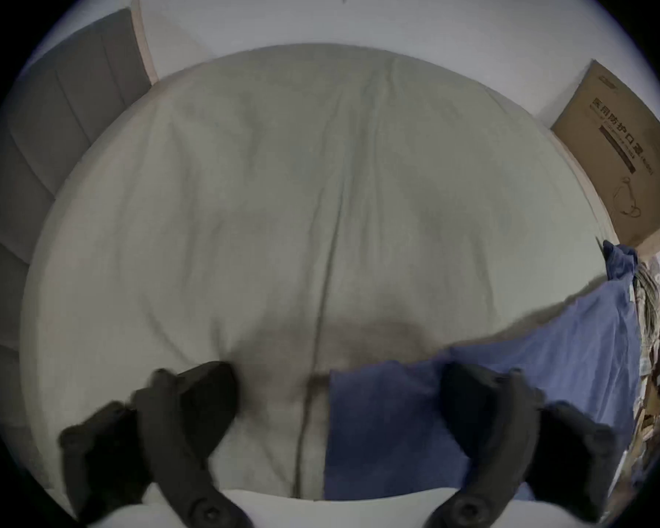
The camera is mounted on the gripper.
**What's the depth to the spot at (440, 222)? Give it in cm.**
Roughly 11.4 cm

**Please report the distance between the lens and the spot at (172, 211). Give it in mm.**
Roughly 111 mm

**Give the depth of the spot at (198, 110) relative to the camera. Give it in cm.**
Roughly 16.8 cm

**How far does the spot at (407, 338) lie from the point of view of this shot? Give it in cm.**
Roughly 8.8 cm

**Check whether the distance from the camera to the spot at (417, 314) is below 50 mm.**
No

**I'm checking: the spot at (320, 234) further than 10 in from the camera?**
No

